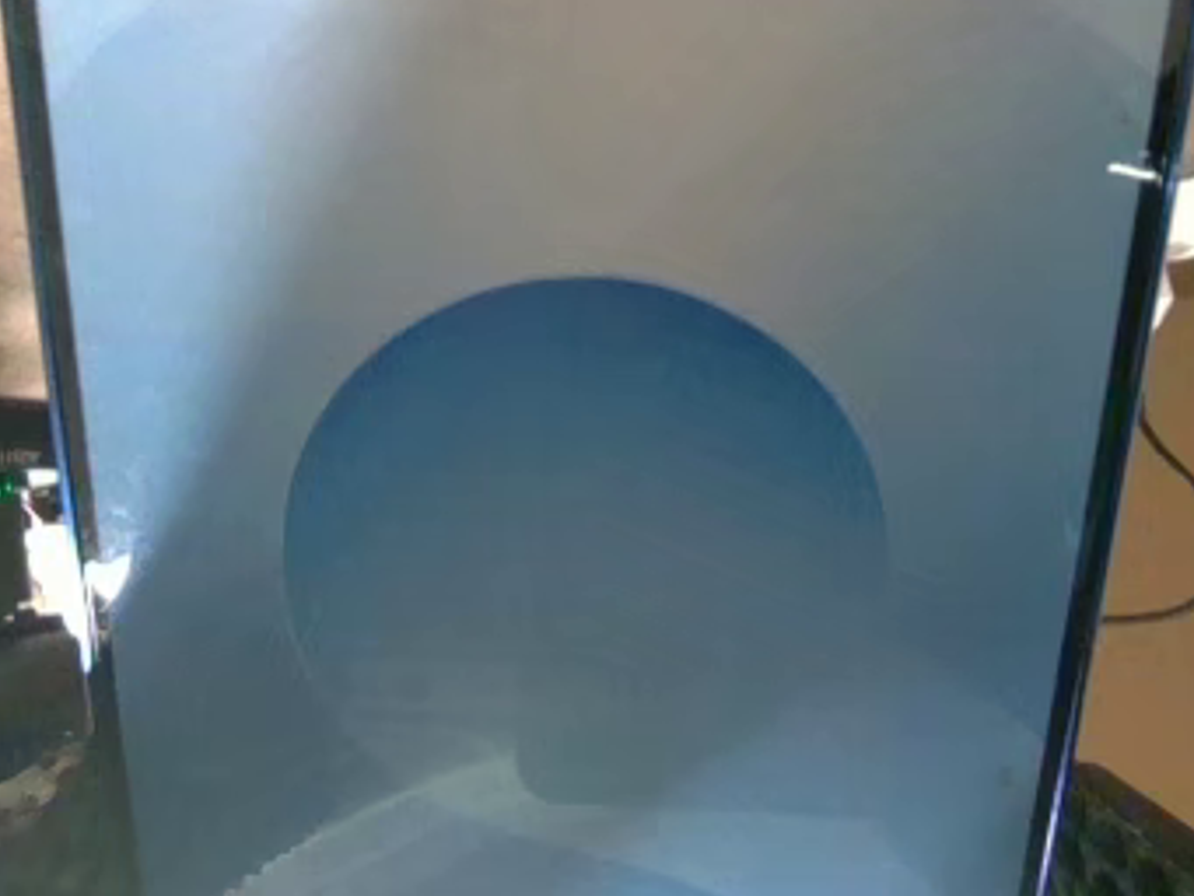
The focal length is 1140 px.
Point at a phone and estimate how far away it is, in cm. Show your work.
Location: (597, 148)
Edge pixels: (58, 423), (1129, 444)
Apparent size = √((1129 - 58)² + (444 - 423)²) = 1071 px
Real size ≈ 7.4 cm
Depth = focal length × real size / apparent size = 1140 × 7.4 / 1071 = 7.9 cm
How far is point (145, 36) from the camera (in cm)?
7.2
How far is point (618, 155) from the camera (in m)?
0.07
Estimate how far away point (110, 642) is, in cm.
8.3
